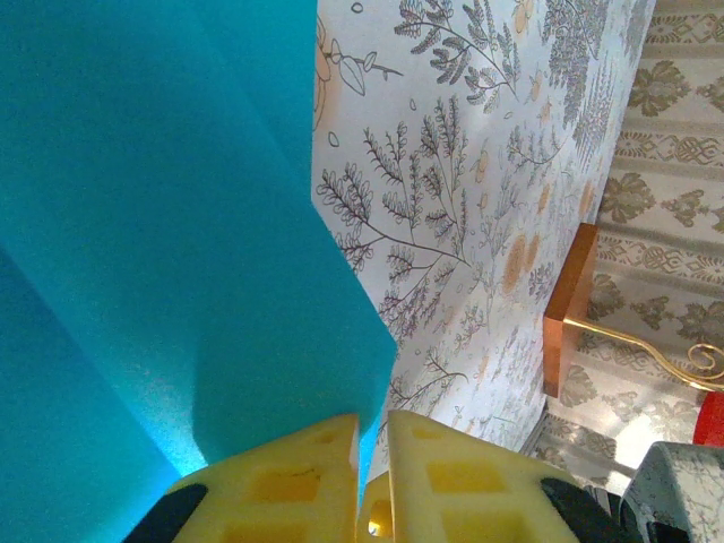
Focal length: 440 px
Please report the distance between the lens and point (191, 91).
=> Around 0.065 m
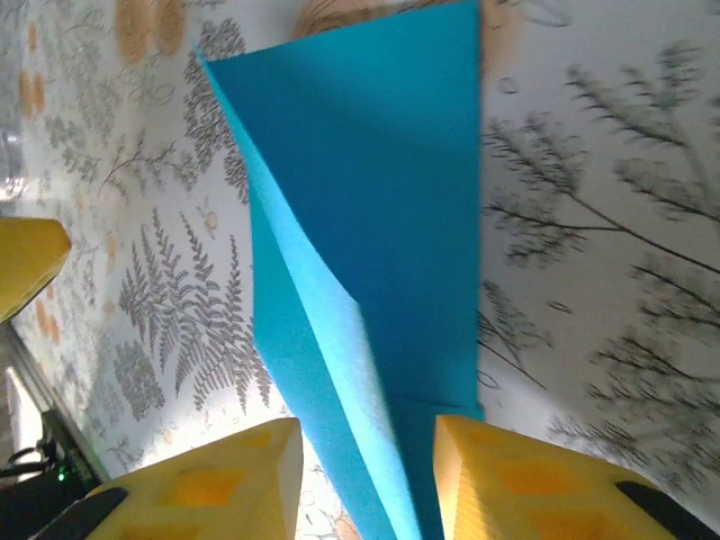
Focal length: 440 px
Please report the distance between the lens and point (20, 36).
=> Around 0.343 m
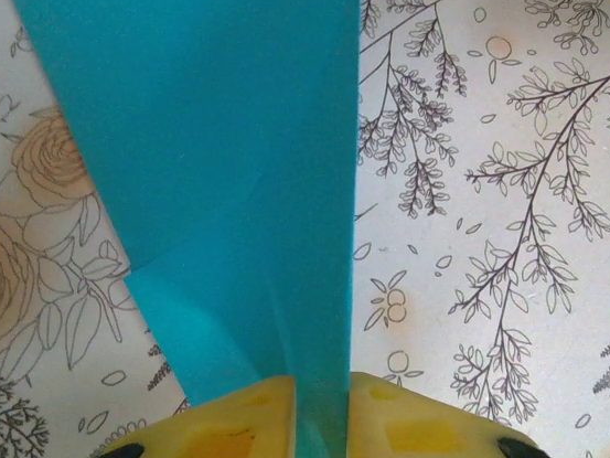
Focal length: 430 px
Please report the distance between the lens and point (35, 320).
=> Around 0.106 m
